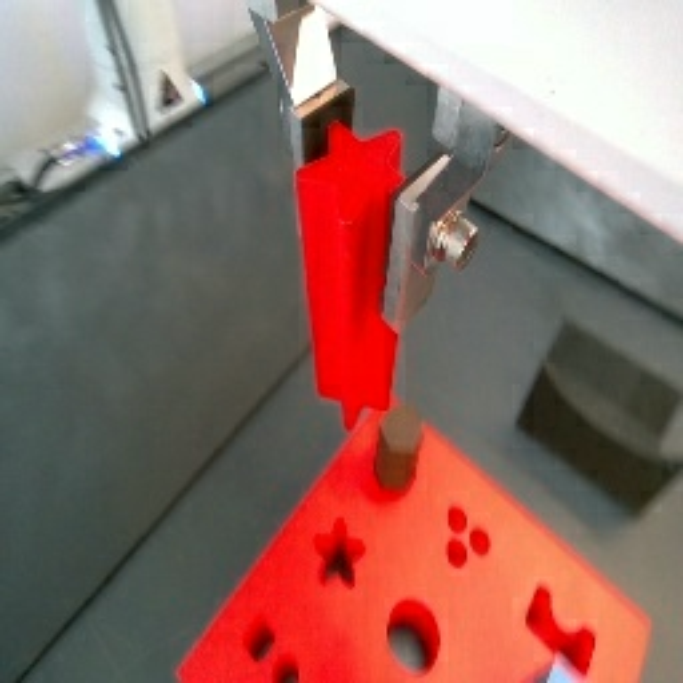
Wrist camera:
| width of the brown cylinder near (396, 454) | 29 millimetres. |
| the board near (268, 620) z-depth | 289 millimetres. |
